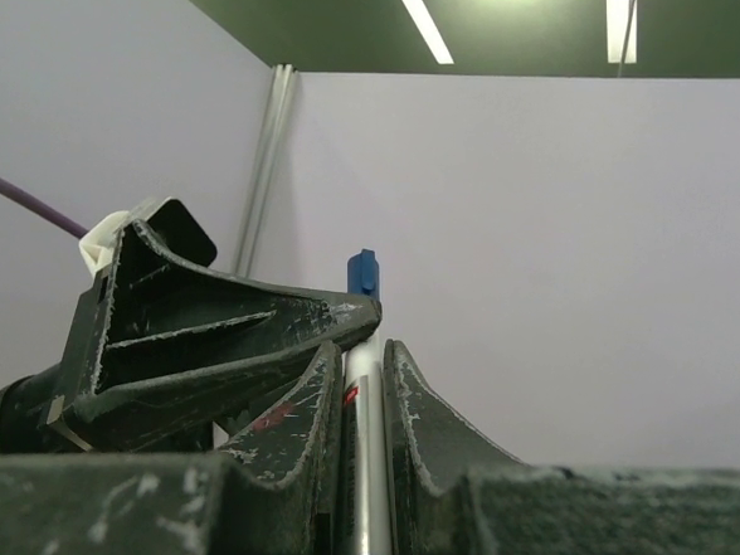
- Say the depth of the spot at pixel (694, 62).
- 2322 millimeters.
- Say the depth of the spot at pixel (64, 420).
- 148 millimeters.
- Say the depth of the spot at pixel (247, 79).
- 948 millimeters.
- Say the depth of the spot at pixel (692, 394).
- 683 millimeters.
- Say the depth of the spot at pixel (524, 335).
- 784 millimeters.
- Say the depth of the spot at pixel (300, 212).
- 980 millimeters.
